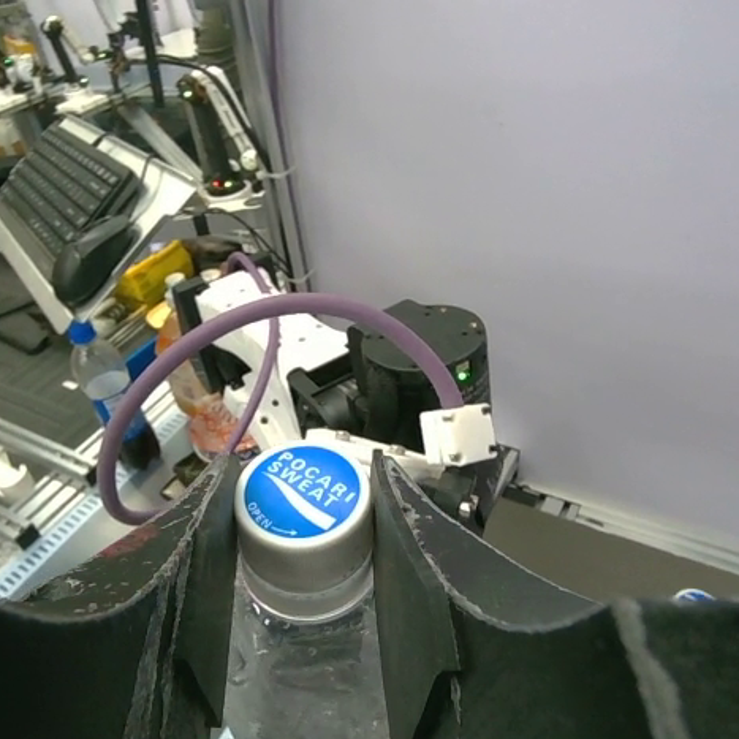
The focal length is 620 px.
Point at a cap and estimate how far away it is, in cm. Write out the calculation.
Pixel: (304, 526)
Edge pixels: (297, 443), (312, 619)
Apparent size = √((312 − 297)² + (619 − 443)²) = 177 px
Physical size ≈ 3.9 cm
Distance from the camera = focal length × physical size / apparent size = 620 × 3.9 / 177 = 13.7 cm
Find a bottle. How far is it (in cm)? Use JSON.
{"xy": [304, 689], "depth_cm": 15.0}
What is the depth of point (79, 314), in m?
0.598
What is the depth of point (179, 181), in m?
0.613
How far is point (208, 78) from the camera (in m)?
1.206
